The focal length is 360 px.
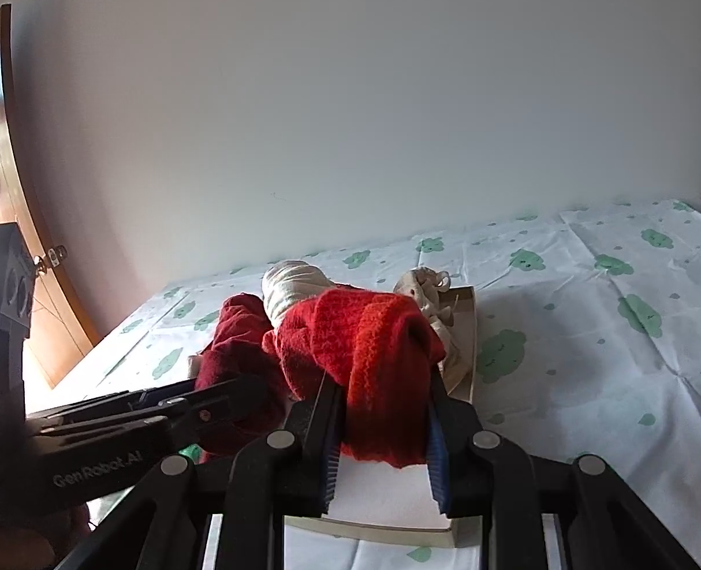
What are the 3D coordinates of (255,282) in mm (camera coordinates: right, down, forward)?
(-176, -5, 643)

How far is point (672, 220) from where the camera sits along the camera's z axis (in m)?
0.370

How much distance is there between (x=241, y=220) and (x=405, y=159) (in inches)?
13.82

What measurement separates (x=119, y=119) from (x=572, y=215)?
97.2cm

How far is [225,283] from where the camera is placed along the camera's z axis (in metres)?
0.688

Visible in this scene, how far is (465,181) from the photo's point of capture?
0.549 m

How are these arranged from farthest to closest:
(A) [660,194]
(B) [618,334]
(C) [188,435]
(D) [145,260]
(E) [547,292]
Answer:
(D) [145,260], (A) [660,194], (E) [547,292], (B) [618,334], (C) [188,435]

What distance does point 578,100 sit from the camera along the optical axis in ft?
1.401

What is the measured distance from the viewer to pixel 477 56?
44.4 cm

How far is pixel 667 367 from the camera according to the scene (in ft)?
0.631

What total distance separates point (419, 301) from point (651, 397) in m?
0.208

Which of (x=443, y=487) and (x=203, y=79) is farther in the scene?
(x=203, y=79)

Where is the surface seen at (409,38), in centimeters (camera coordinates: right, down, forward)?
(8.5, -39.0, 45.7)

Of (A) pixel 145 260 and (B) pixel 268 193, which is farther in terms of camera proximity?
(A) pixel 145 260

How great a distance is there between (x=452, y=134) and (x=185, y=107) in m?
0.522

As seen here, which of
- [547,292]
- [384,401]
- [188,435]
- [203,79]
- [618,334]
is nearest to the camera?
[384,401]

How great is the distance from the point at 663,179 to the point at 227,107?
2.699 feet

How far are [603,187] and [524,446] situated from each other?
1.655 ft

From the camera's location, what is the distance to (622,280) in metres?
0.308

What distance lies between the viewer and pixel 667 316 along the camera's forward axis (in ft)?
0.774

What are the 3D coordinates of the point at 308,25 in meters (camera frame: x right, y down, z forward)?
(-0.081, -0.436, 0.479)

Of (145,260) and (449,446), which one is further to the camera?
(145,260)

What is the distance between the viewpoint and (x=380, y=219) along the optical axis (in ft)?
2.037
